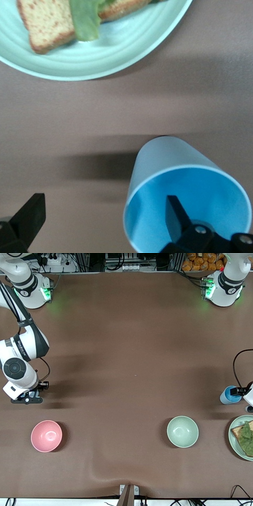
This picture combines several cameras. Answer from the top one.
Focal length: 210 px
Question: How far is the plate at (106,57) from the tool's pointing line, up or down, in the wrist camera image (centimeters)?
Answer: up: 12.0cm

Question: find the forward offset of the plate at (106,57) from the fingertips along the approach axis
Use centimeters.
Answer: about 1.5cm

